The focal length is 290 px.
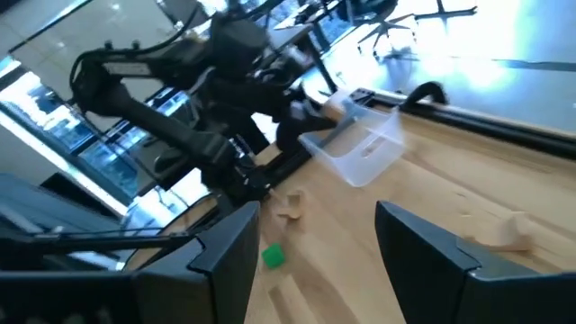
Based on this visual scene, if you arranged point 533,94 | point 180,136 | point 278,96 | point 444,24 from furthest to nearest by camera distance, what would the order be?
point 444,24, point 533,94, point 180,136, point 278,96

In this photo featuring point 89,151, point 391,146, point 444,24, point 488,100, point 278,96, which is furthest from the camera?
point 89,151

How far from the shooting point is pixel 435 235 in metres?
0.08

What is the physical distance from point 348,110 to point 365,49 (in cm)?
303.5

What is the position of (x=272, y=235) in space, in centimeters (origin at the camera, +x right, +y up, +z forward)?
(-3.9, -13.4, 54.2)

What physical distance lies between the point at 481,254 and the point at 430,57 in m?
2.88

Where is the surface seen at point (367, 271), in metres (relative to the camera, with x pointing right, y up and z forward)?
(0.099, -0.145, 0.390)

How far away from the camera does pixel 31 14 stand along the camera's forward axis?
2517mm

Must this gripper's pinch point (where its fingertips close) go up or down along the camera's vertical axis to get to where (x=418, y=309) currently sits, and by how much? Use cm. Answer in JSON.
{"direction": "down", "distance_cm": 2.0}

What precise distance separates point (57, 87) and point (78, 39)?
0.51 m

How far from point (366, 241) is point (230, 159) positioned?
31.2cm

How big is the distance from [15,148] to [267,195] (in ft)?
11.16

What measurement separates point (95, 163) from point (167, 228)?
3134 mm

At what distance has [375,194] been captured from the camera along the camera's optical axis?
48.1cm

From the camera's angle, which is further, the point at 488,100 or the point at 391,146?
the point at 488,100

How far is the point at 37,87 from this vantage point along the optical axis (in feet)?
9.08

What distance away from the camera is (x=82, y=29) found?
2.66 meters

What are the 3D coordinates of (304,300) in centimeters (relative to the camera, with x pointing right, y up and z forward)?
(1.6, -19.2, 40.8)

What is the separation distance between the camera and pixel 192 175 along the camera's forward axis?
94.3 cm

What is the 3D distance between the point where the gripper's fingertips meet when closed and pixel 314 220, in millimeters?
412

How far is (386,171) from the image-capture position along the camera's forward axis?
1.667ft

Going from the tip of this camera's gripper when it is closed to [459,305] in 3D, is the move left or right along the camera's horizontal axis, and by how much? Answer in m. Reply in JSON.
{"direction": "right", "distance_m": 0.024}

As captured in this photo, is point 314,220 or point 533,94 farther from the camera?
point 533,94

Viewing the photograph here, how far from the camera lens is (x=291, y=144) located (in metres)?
0.44

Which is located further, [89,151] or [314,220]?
[89,151]

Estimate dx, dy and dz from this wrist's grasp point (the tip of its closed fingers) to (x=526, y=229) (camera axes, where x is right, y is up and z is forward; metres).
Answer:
(0.230, -0.050, 0.190)

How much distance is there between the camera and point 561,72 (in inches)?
64.81
